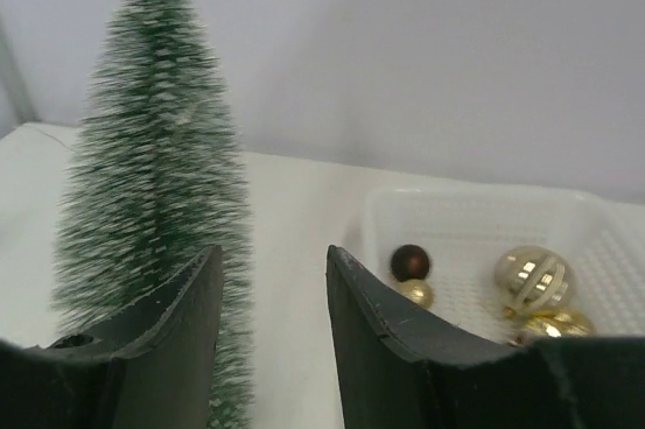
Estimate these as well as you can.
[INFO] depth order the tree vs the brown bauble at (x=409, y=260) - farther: brown bauble
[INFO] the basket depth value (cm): 52.5
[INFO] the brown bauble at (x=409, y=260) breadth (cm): 4.4
